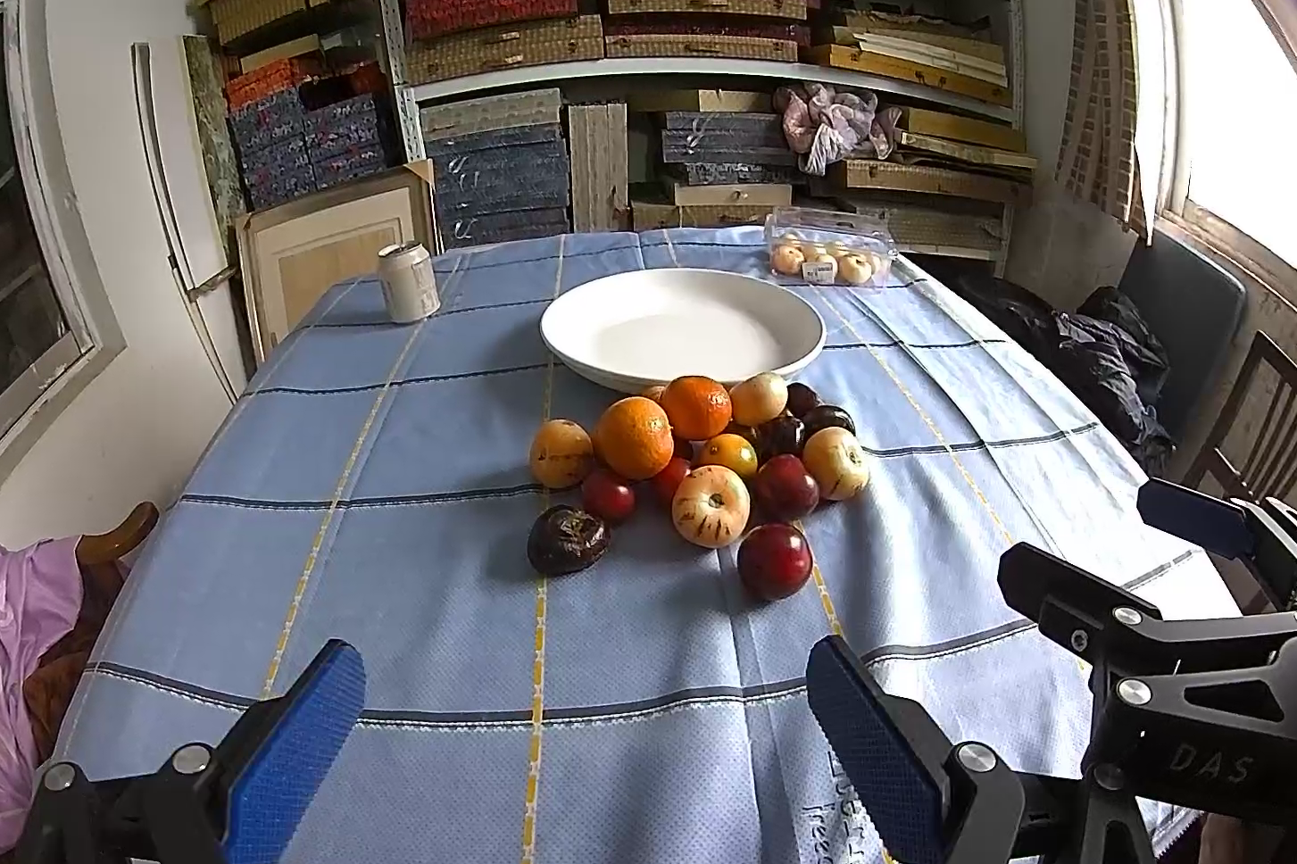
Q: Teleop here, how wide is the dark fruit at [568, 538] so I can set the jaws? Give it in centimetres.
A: 4 cm
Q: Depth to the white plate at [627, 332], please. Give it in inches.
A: 20 in
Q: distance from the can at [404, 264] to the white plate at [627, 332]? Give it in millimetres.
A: 270 mm
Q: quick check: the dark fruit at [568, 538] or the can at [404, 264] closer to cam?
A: the dark fruit
